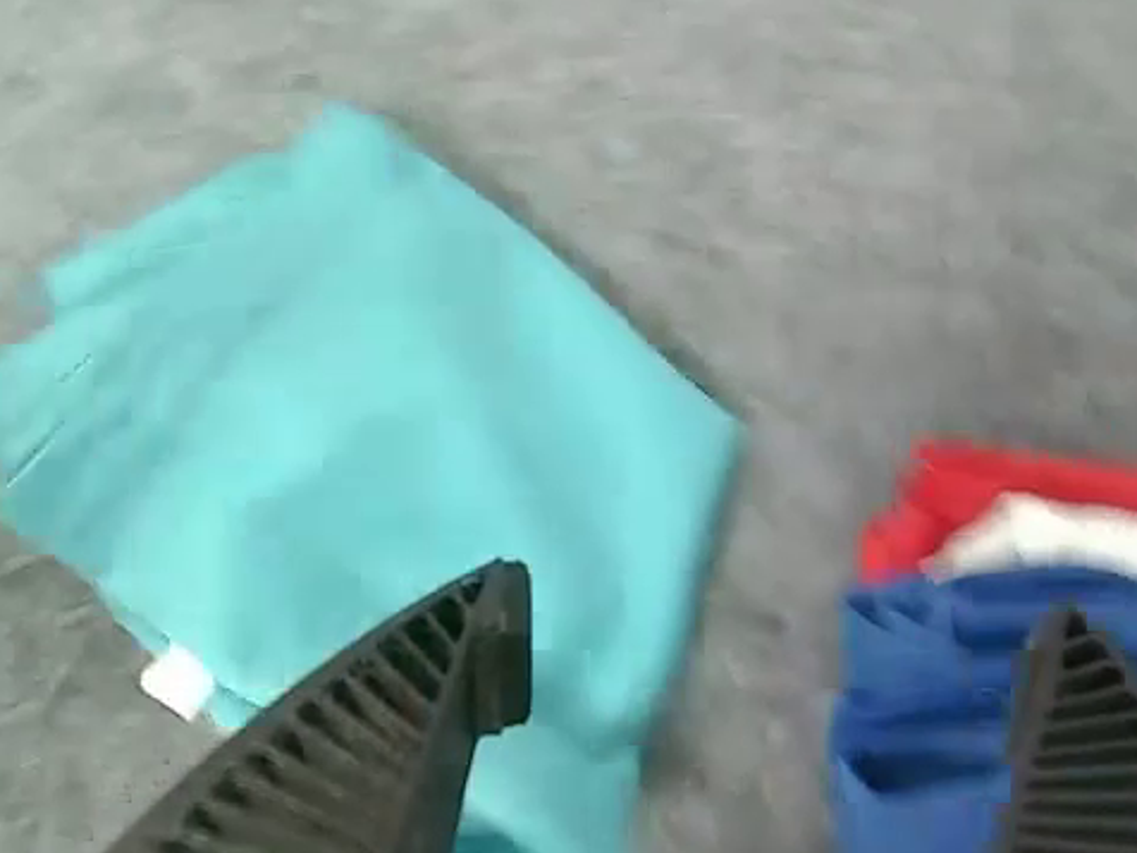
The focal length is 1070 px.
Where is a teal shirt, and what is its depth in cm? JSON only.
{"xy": [376, 467], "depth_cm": 28.7}
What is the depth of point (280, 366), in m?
0.287
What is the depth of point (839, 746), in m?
0.233
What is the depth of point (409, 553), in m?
0.286
